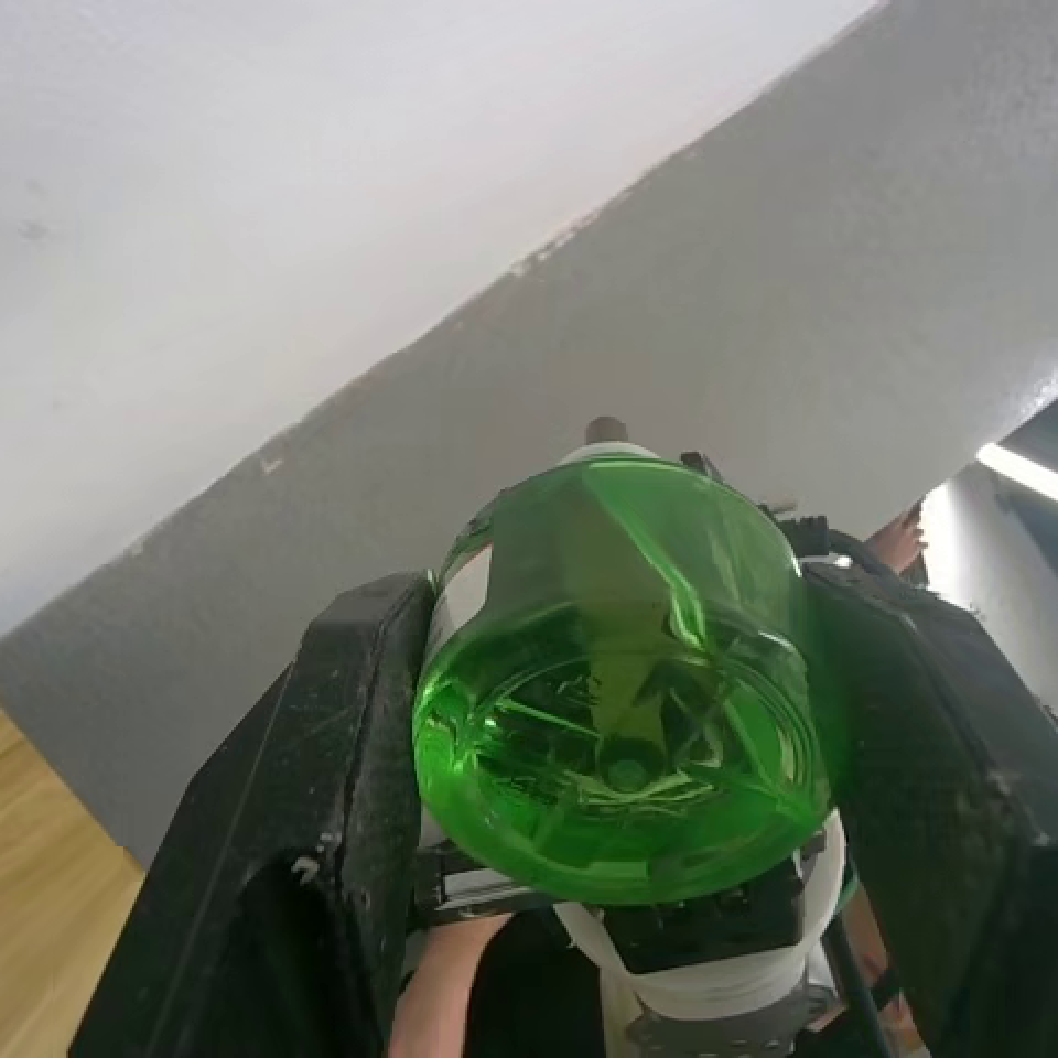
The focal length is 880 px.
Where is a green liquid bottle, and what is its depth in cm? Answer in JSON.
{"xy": [618, 750], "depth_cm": 8.3}
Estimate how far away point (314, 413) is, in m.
0.690
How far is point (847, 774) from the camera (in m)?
0.082
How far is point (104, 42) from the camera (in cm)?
18.4
